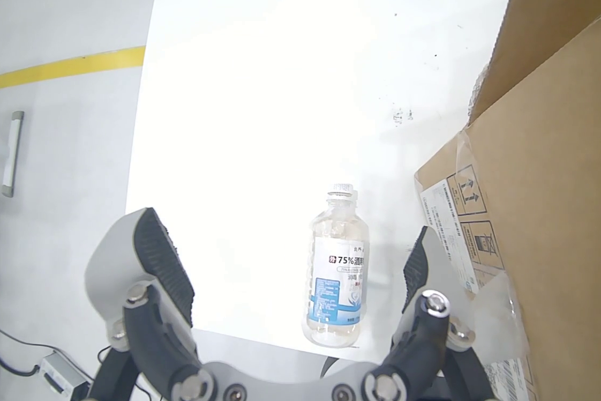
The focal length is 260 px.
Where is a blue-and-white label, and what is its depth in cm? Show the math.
Pixel: (337, 274)
Endpoints: (333, 325), (341, 239)
Apparent size = √((341 - 333)² + (325 - 239)²) = 86 px
Physical size ≈ 9.0 cm
Depth = focal length · physical size / apparent size = 260 · 9.0 / 86 = 27.2 cm
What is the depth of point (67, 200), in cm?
120.0
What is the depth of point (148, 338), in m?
0.068
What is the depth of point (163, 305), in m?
0.081
